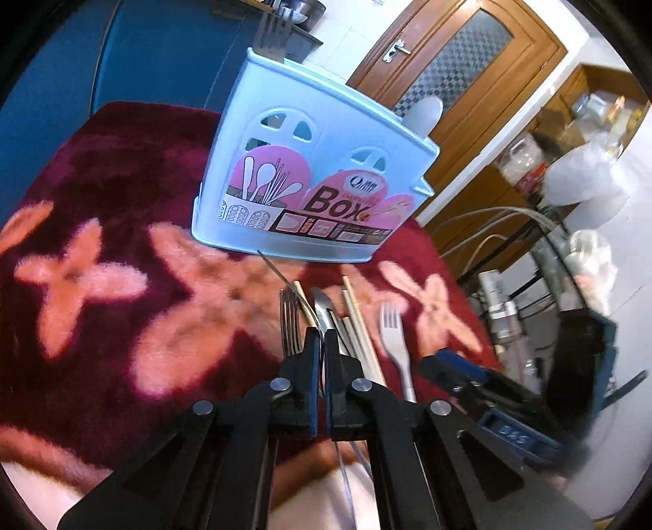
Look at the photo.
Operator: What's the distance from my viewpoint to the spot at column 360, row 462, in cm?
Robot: 12.6 centimeters
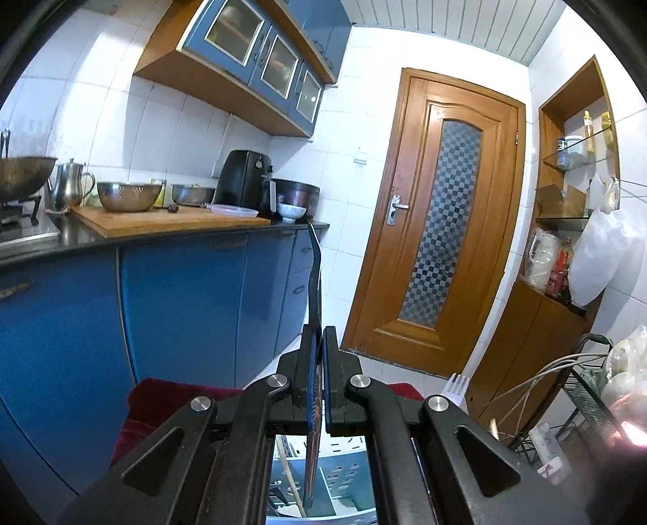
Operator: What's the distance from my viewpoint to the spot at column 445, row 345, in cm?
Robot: 140.7 centimeters
